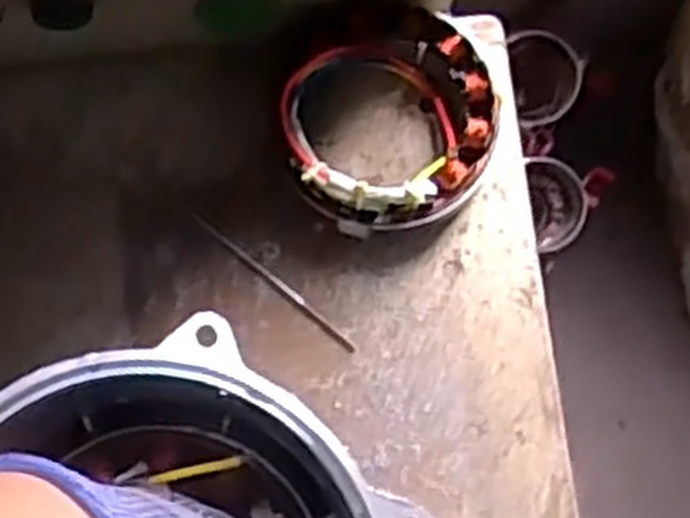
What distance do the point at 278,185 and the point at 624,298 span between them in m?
0.948

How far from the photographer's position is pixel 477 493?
21.27 inches

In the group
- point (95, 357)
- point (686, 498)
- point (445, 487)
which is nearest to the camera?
point (95, 357)

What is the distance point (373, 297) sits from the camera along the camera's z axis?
562mm

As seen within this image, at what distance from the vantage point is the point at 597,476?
54.40 inches

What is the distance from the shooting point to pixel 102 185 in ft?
1.845

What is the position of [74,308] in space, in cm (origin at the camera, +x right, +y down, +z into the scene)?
(-14.1, 2.5, 54.8)

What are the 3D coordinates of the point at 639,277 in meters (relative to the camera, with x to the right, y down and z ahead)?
(0.377, 0.025, 1.422)

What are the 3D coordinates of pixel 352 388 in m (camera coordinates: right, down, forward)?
(0.003, 0.066, 0.548)

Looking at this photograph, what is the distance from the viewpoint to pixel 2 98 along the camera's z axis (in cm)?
56.8

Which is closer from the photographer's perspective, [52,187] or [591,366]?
[52,187]

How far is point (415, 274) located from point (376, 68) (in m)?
0.113

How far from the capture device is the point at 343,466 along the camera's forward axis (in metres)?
0.321

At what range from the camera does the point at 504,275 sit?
1.852ft

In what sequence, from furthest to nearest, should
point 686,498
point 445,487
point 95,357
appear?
point 686,498 > point 445,487 > point 95,357

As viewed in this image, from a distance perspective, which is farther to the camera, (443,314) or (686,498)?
(686,498)

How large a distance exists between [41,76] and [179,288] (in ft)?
0.450

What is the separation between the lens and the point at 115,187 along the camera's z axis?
0.562m

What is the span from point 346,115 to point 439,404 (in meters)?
0.161

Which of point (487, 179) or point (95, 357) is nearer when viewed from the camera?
point (95, 357)

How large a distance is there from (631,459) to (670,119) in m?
0.429

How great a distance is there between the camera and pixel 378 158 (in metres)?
0.578

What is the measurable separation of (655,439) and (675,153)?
374 millimetres
